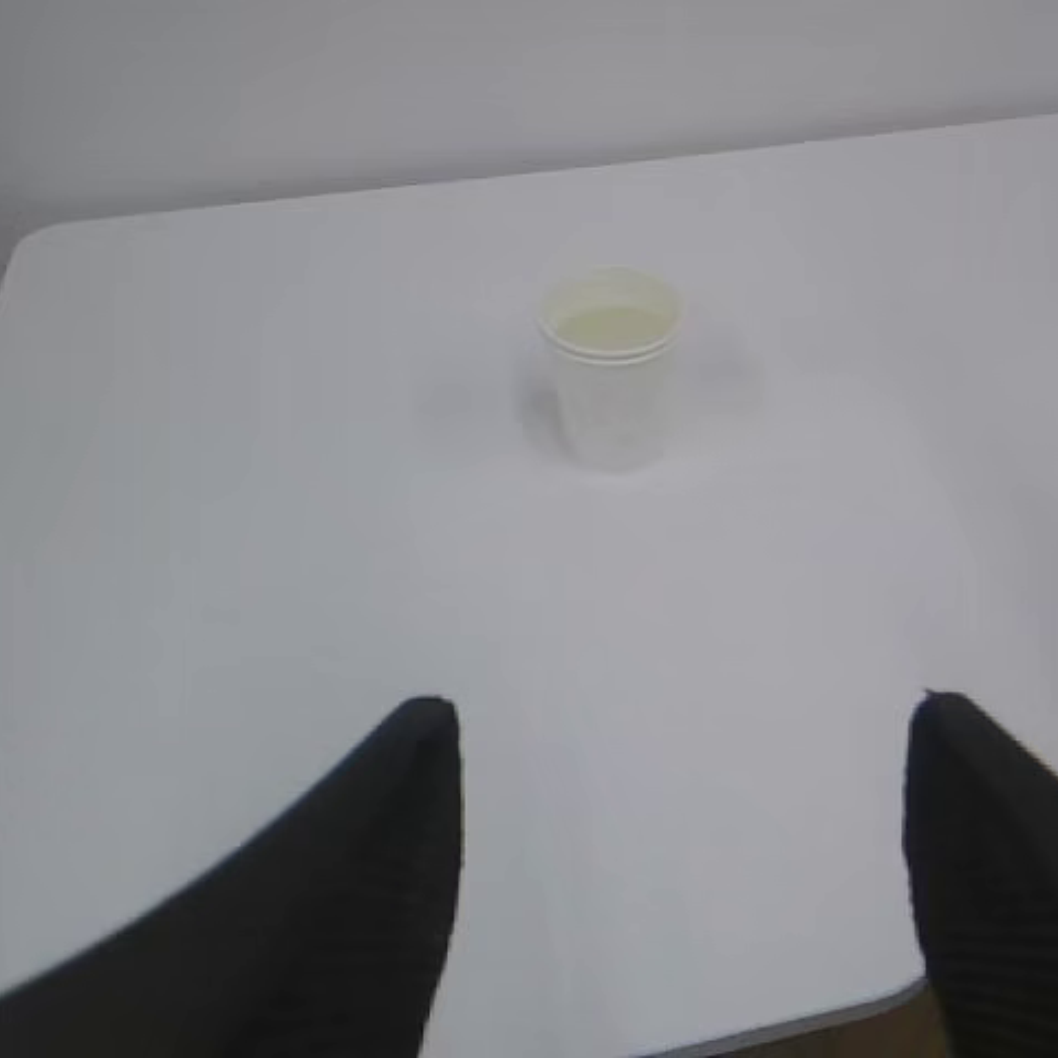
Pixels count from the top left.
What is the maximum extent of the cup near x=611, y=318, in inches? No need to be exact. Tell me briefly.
The longest side of the cup near x=611, y=318 is approximately 4 inches.
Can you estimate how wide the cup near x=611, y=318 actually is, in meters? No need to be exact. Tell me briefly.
The width of the cup near x=611, y=318 is 0.06 meters.
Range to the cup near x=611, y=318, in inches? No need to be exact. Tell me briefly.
The range from the camera to the cup near x=611, y=318 is 22 inches.
